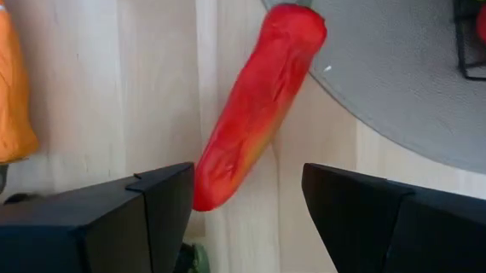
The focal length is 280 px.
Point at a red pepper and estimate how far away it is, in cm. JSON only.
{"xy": [257, 104], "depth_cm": 13.6}
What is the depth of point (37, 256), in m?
0.04
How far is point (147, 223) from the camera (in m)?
0.06
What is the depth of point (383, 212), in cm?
6.5
